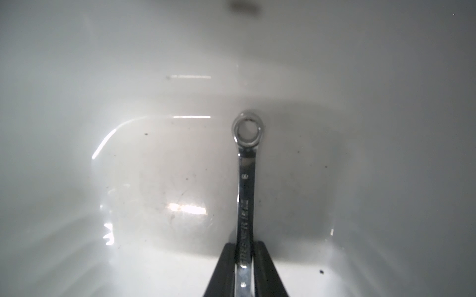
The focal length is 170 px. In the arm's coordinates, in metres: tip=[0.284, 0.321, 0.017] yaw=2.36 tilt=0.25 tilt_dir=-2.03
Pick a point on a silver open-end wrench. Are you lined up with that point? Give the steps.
Silver open-end wrench: at (247, 144)
Where the gripper would land: (240, 247)
Error right in the image ≈ 0.002 m
Error up in the image ≈ 0.056 m
Image right, in the arm's axes = (cos(yaw), sin(yaw)) = (cos(2.36), sin(2.36)) = (-0.710, 0.704)
Image up, in the arm's axes = (-sin(yaw), cos(yaw)) = (-0.704, -0.710)
Move = error right · image right + error up · image up = 0.002 · (-0.710, 0.704) + 0.056 · (-0.704, -0.710) = (-0.041, -0.038) m
New position = tip + move = (0.284, 0.321) + (-0.041, -0.038) = (0.243, 0.283) m
Length of the move = √((-0.041)² + (-0.038)²) = 0.056 m
Lined up (within 0.02 m)? 0.056 ≥ 0.02, so no
